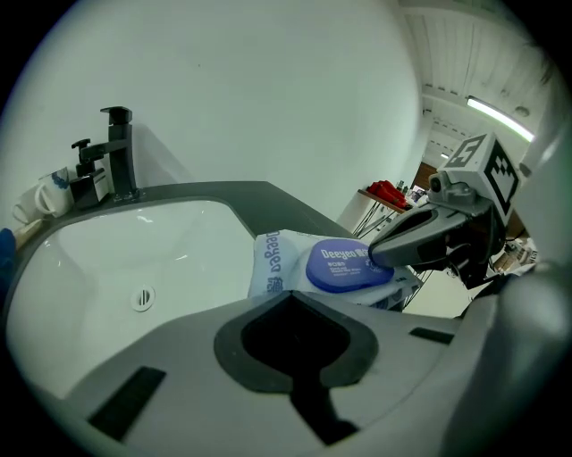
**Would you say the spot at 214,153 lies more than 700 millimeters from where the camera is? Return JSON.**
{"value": false}

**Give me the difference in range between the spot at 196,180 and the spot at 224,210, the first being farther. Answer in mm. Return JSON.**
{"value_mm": 60}

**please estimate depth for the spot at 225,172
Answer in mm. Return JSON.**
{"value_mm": 360}

